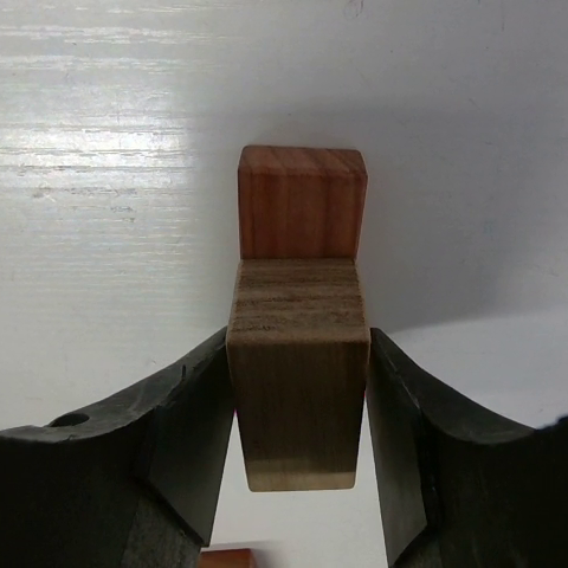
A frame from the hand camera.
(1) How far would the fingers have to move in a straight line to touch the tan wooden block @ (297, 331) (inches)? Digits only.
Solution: 2.0
